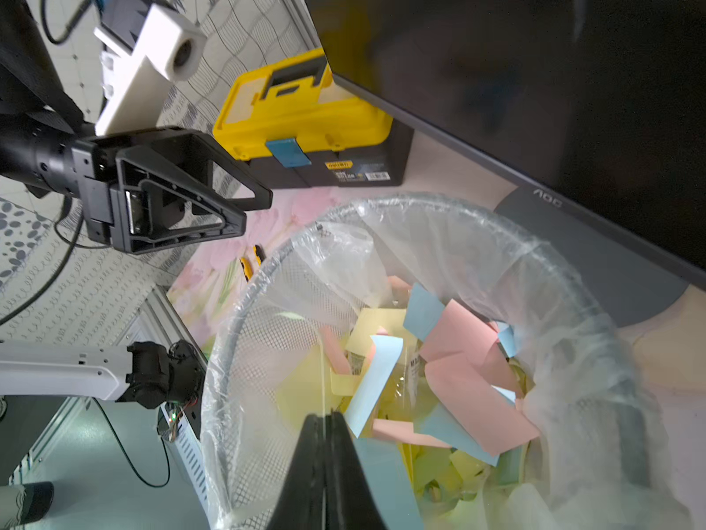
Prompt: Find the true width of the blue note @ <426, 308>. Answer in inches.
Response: 1.3

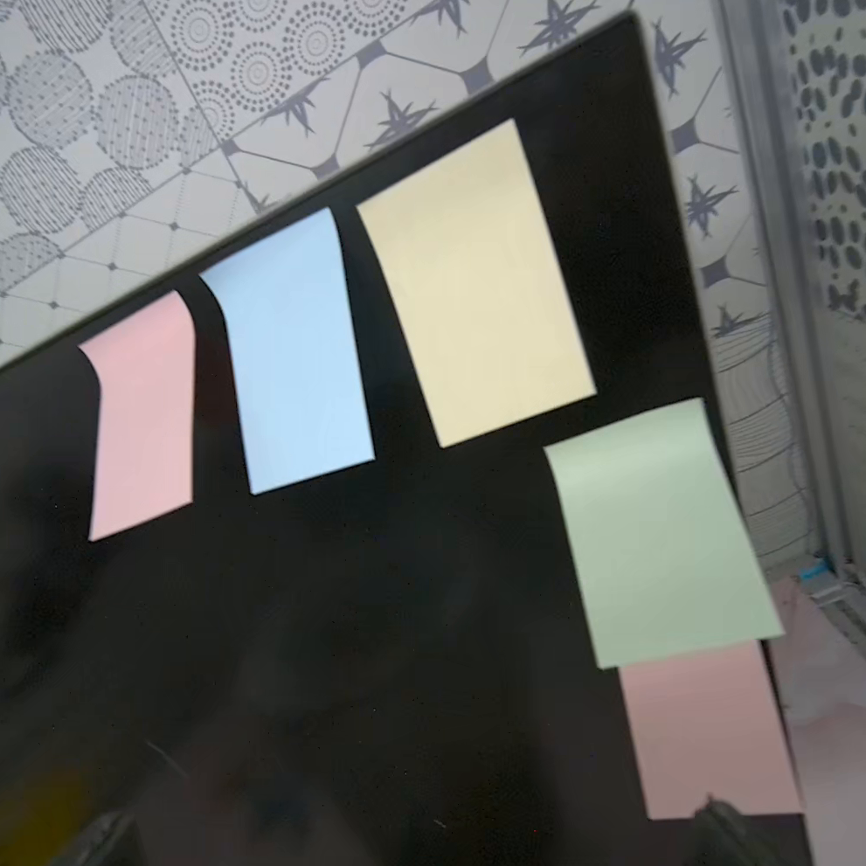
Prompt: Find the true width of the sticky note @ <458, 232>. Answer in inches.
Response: 2.0

